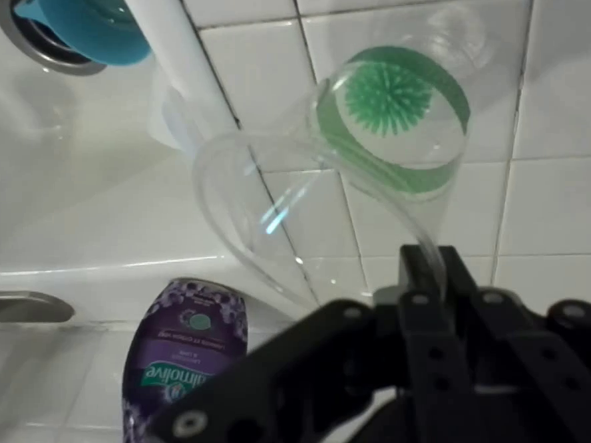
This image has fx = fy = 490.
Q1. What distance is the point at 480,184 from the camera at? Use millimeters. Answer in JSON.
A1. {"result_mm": 320}

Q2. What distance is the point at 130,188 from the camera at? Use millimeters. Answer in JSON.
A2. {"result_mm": 580}

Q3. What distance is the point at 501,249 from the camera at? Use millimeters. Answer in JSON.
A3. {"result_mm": 373}

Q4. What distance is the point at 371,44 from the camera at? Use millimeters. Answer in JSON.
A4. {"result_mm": 252}

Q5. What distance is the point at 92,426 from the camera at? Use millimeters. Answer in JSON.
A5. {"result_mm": 568}

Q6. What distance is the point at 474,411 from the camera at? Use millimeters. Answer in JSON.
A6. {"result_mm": 76}

